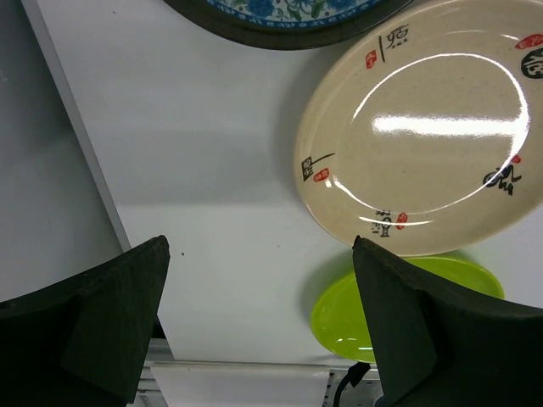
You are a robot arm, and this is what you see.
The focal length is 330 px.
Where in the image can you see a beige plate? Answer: (423, 128)
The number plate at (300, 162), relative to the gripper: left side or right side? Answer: There isn't a number plate in this view.
